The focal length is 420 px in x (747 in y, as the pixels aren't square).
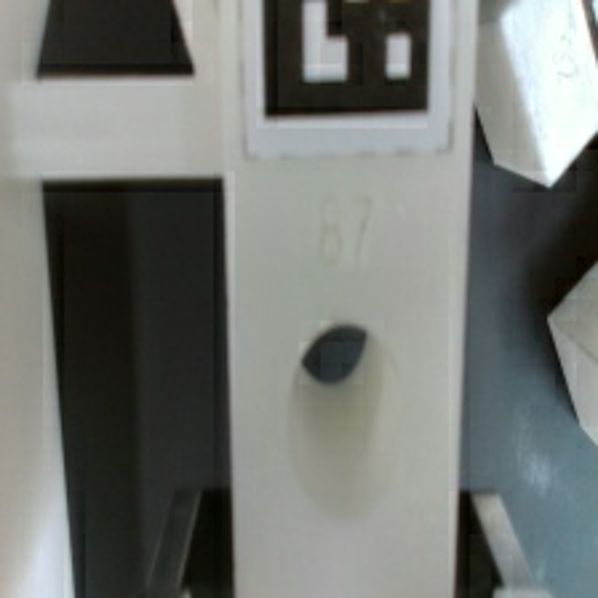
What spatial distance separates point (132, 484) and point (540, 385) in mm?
153

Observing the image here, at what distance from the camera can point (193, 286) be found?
0.147 m

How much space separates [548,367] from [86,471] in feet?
0.562

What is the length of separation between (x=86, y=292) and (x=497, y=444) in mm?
152

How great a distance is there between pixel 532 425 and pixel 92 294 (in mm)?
162

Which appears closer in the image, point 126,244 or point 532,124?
point 532,124

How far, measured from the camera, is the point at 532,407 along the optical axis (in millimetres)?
159

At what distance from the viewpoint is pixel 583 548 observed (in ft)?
0.551

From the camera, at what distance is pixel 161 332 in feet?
0.487

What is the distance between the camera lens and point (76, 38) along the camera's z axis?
13.4cm

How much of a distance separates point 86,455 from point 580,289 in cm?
18.1

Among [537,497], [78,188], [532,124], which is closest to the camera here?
[532,124]

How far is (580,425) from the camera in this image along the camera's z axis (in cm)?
16.1

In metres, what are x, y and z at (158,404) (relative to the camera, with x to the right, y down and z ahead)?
(-0.052, 0.022, 0.152)

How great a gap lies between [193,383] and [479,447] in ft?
0.352

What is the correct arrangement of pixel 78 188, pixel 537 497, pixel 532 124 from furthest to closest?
pixel 537 497, pixel 78 188, pixel 532 124

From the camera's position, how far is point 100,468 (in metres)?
0.155

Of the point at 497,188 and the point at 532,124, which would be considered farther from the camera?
the point at 497,188

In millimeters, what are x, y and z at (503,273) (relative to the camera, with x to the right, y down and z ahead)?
(72, -4, 152)

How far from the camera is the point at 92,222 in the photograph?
14.2 centimetres

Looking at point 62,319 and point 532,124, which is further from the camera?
point 62,319

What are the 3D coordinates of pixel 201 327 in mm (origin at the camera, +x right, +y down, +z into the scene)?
(-36, 7, 149)

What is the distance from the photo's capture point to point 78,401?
0.495 feet
